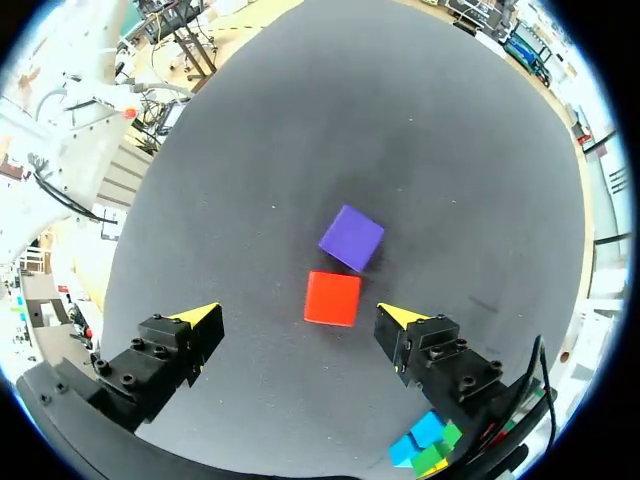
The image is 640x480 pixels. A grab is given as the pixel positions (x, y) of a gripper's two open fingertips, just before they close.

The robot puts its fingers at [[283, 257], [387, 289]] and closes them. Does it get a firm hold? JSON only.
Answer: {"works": true}

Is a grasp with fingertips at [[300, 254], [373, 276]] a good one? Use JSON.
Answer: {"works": true}

